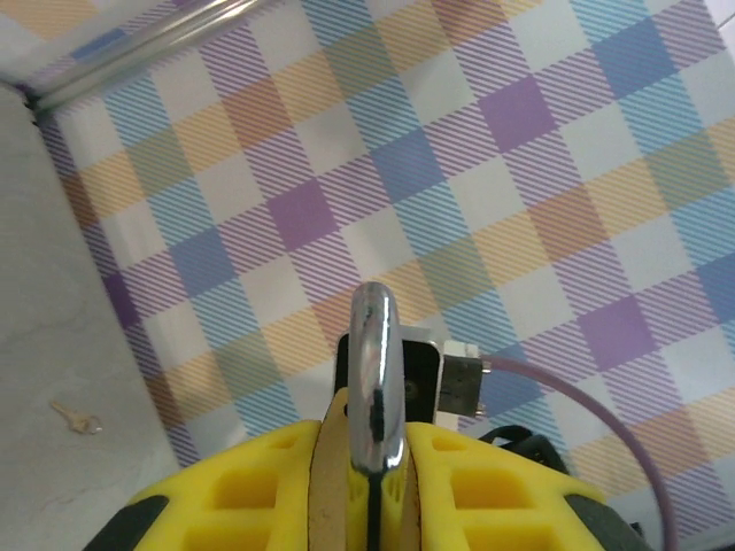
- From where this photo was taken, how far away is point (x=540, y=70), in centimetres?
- About 65.6 centimetres from the camera.
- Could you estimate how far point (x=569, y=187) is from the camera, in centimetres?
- Looks like 65.5 centimetres.
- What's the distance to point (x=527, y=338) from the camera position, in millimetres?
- The camera is 667 millimetres from point (x=527, y=338).
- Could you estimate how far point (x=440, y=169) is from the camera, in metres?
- It's 0.674 metres away.
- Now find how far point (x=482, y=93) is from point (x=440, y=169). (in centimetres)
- Best guess: 12.8 centimetres.
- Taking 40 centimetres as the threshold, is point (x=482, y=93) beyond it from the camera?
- yes
